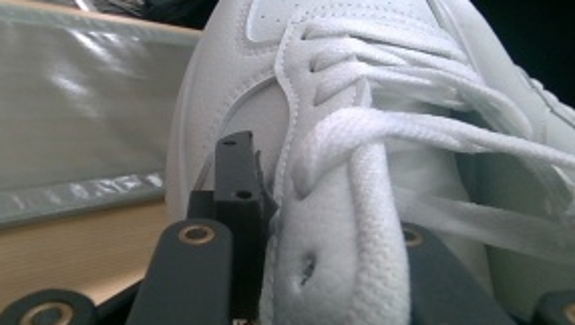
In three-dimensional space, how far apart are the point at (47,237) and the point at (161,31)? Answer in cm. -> 37.9 centimeters
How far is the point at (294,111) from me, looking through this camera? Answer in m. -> 0.109 meters
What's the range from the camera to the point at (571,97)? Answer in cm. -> 109.1 centimeters
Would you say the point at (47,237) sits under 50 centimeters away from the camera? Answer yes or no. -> yes
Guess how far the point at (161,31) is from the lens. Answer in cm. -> 56.9 centimeters
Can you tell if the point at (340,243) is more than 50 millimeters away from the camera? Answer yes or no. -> yes
